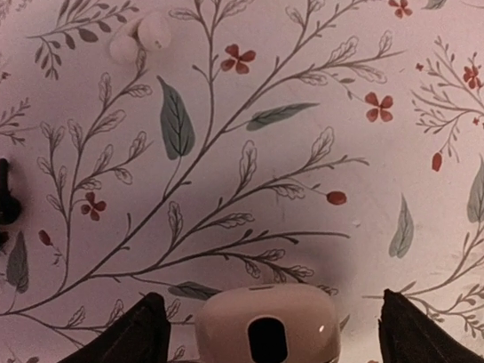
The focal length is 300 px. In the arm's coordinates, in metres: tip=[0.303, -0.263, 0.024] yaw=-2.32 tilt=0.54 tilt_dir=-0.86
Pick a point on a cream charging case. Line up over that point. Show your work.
Cream charging case: at (279, 328)
Spot straight below the gripper: (274, 311)
Offset right in the image ~ 0.002 m
Offset up in the image ~ -0.005 m
Image right, in the arm's axes = (cos(yaw), sin(yaw)) = (cos(-2.32), sin(-2.32)) = (-0.681, -0.732)
Image up, in the arm's axes = (-sin(yaw), cos(yaw)) = (0.732, -0.681)
Move = offset right * image right + offset up * image up = 0.002 * (-0.681, -0.732) + (-0.005) * (0.732, -0.681) = (-0.005, 0.002) m
Target = tip + move = (0.303, -0.263) + (-0.005, 0.002) = (0.298, -0.261) m
Distance to move = sqrt((-0.005)**2 + 0.002**2) = 0.005 m
Lined up before moving (within 0.02 m)? 0.005 < 0.02, so yes
